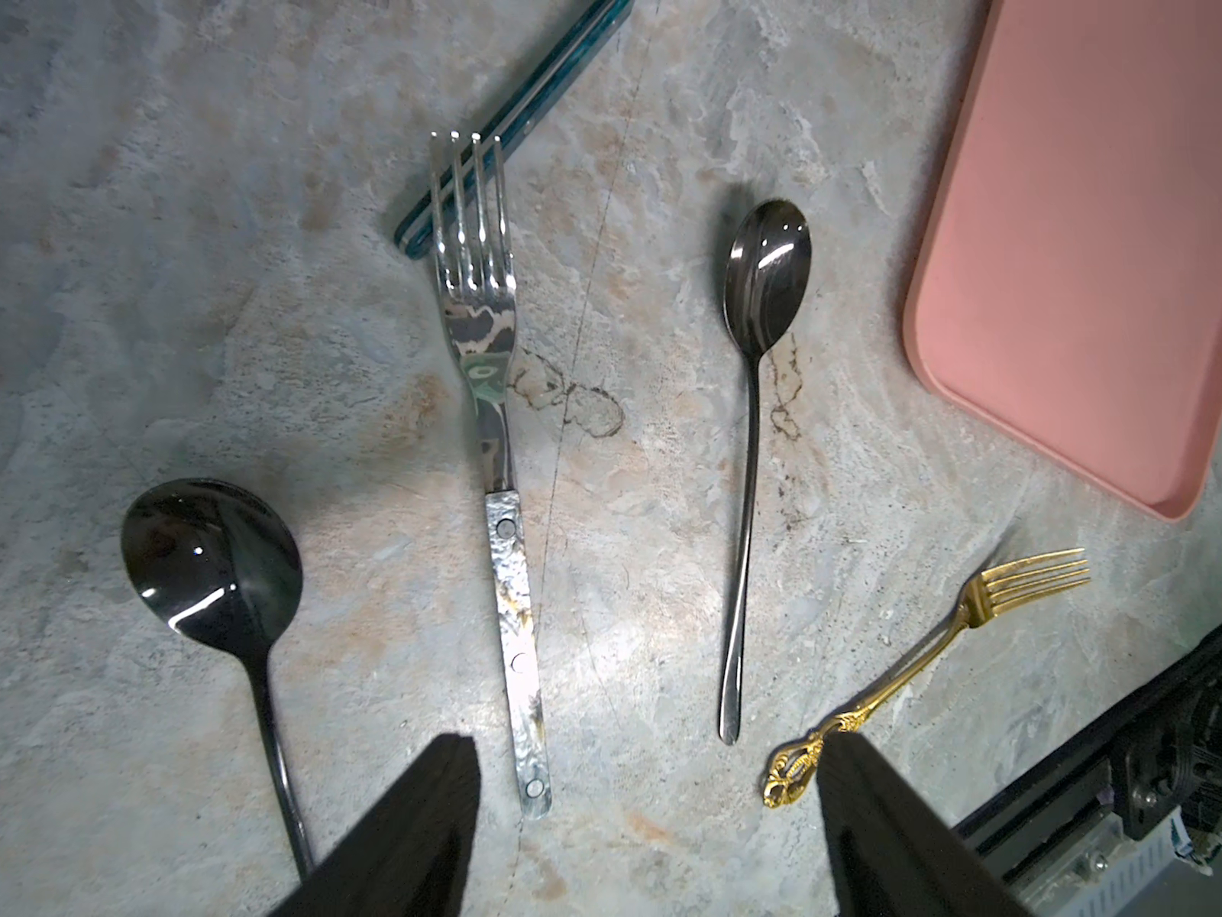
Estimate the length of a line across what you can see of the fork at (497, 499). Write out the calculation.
Physical size ~ 22.0 cm
Opposite edges: (463, 155), (529, 817)
Apparent size = sqrt((529 - 463)**2 + (817 - 155)**2) = 665 px
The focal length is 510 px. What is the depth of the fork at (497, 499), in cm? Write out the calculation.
Depth = focal length * physical size / apparent size = 510 * 22.0 / 665 = 16.9 cm
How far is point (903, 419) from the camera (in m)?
0.249
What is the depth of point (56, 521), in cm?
14.3
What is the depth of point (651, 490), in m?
0.204
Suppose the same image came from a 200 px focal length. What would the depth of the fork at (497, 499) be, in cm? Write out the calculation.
Depth = focal length * physical size / apparent size = 200 * 22.0 / 665 = 6.6 cm
